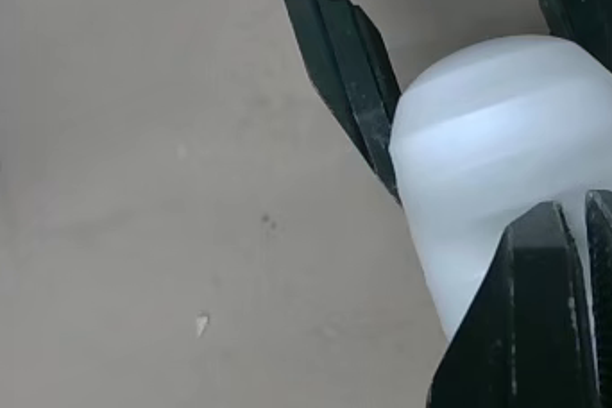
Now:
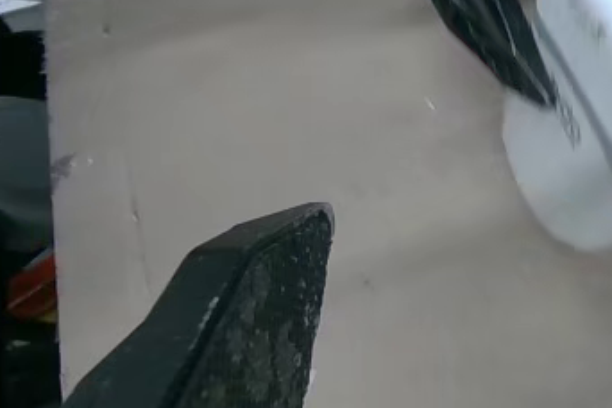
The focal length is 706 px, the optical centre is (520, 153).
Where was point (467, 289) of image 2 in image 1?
[382, 230]
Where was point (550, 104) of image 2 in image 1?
moved
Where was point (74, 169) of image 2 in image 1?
out of view
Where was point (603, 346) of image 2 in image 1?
hidden
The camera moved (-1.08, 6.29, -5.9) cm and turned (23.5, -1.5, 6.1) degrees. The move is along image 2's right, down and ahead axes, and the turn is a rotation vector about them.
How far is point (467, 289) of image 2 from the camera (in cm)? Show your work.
In image 1: (382, 230)
Lens distortion: small
Corrected for the turn = (382, 230) rotated by (-23.5, 1.5, -6.1) degrees = (410, 571)
Parallax in y = 571 − 289 = 282 px
Pixels from centre = 571 − 153 = 418 px
Depth = (focal length × move down − pixels from centre × move ahead) / parallax = (706 × 6.29 − 418 × (-5.9)) / 282 = (4440.74 − (-2466.2)) / 282 = 6906.94 / 282 = 24.5 cm
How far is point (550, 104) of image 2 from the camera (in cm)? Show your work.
In image 1: it moved, so can't triangulate
Depth by eye ≈ 19.5 cm
